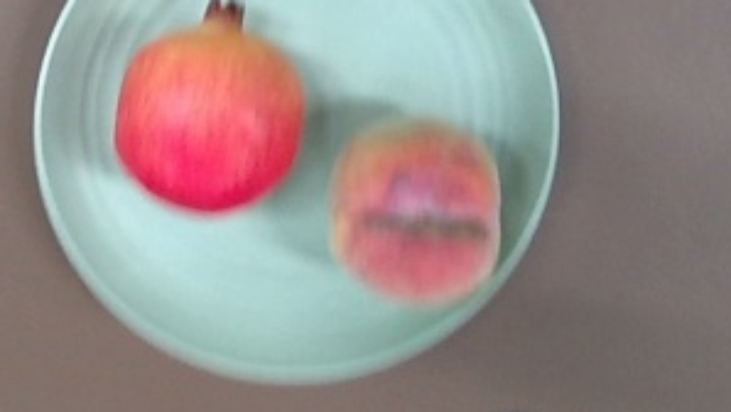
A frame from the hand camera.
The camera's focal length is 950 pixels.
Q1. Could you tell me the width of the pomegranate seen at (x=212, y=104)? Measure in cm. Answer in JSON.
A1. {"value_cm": 8}

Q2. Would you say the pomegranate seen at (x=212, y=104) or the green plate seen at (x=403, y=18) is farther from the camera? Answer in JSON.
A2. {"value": "green plate"}

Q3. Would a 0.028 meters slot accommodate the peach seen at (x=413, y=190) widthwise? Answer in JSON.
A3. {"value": false}

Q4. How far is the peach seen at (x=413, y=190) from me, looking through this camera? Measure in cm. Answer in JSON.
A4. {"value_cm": 37}

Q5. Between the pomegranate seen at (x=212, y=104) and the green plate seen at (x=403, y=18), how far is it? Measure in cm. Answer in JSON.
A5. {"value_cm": 11}

